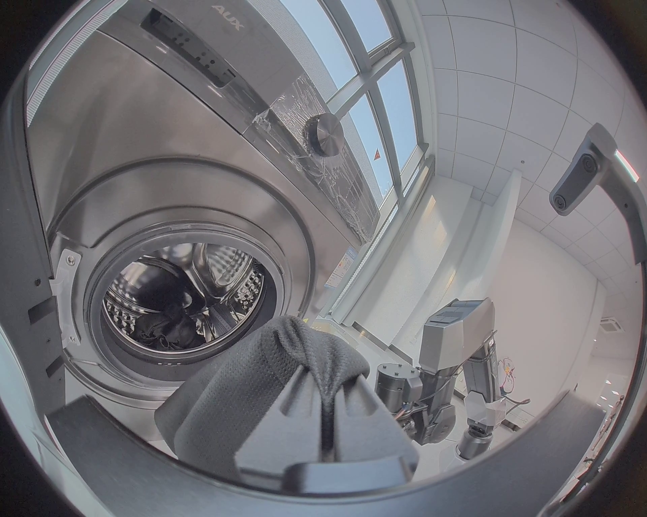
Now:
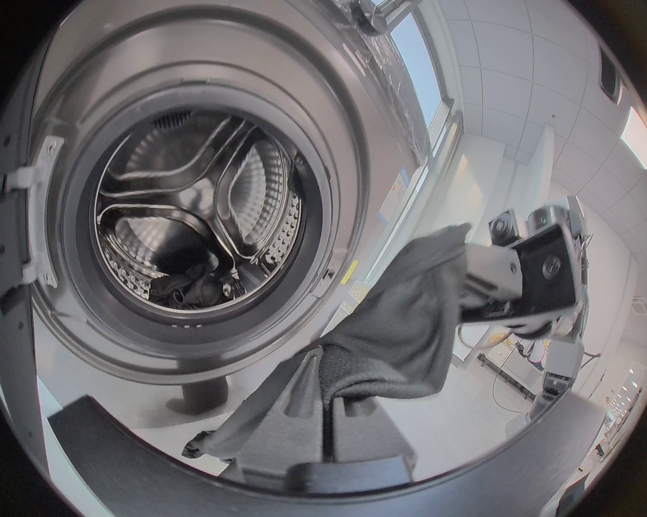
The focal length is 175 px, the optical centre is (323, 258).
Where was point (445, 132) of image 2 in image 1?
[417, 173]
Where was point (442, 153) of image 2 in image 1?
[412, 193]
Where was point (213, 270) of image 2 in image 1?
[187, 306]
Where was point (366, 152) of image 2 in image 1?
[313, 249]
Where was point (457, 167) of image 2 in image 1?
[424, 207]
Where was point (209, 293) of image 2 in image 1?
[185, 334]
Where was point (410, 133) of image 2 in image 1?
[357, 223]
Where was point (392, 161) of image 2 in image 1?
[338, 247]
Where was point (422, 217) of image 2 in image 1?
[387, 253]
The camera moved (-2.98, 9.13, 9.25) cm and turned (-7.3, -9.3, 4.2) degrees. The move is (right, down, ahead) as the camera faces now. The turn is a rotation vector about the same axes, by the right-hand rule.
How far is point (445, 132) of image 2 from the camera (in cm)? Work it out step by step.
In image 1: (417, 173)
Lens distortion: too large to triangulate
Estimated depth: about 174.6 cm
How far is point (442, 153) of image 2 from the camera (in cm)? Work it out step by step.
In image 1: (412, 193)
Lens distortion: too large to triangulate
Estimated depth: about 180.0 cm
